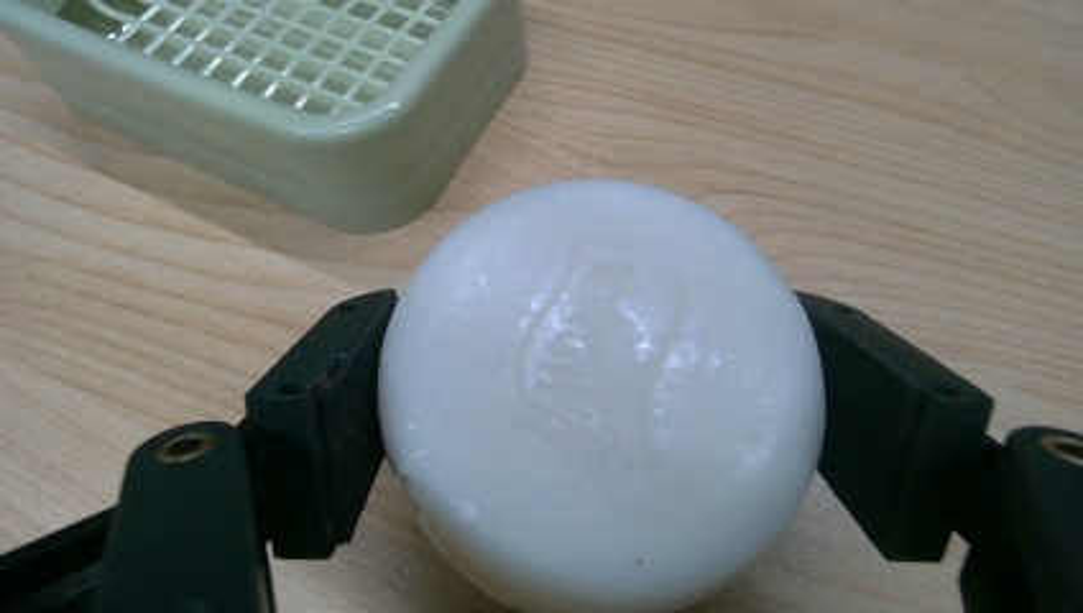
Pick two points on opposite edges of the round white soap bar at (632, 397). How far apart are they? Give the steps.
Physical span ≈ 6.0 cm
Edges: (381, 397), (821, 397)
Span in pixels = 821 - 381 = 440 px
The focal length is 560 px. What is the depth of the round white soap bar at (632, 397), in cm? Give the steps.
Distance = focal length × physical span / span in pixels = 560 × 6.0 / 440 = 7.6 cm
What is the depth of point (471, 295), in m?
0.078
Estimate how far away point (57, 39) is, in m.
0.127
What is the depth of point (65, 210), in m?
0.145
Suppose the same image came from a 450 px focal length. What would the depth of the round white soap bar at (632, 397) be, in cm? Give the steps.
Distance = focal length × physical span / span in pixels = 450 × 6.0 / 440 = 6.1 cm
